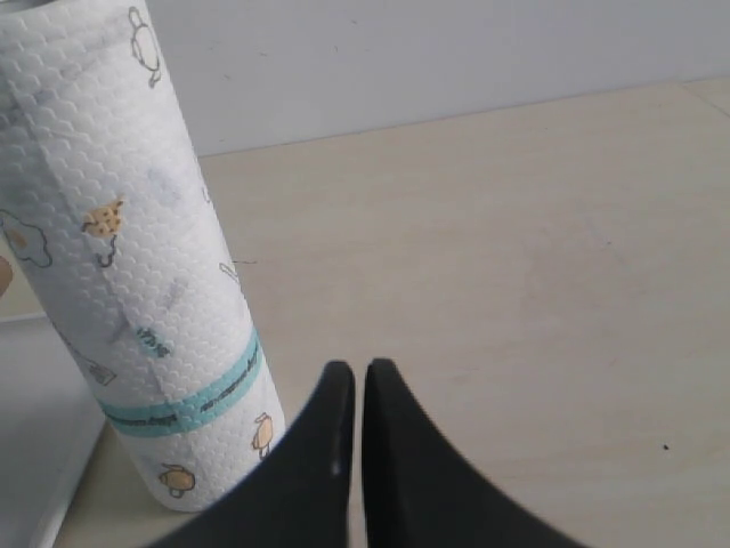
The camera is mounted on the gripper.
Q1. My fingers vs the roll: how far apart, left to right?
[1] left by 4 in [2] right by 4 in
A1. 1

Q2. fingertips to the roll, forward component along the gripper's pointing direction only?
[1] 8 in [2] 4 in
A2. 2

